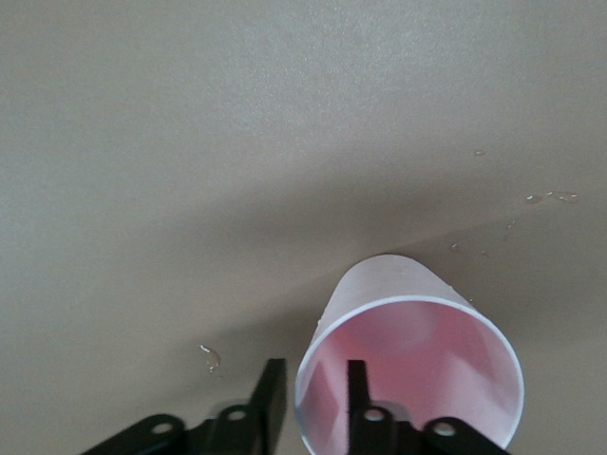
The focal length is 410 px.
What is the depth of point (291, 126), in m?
0.193
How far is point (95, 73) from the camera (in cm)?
18.8
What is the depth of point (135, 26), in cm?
18.4
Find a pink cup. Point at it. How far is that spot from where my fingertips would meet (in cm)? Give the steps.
Where the fingertips would meet: pixel (315, 385), depth ~ 16.4 cm
Pink cup: pixel (439, 360), depth ~ 19.3 cm
Forward = object depth - fingertip depth = 19.3 - 16.4 = 2.9 cm
Right of the fingertips ~ 5.7 cm
Down from the fingertips ~ -0.1 cm
Distance = sqrt(forward**2 + right**2 + down**2) = sqrt(2.9**2 + 5.7**2 + (-0.1)**2) = 6.4 cm
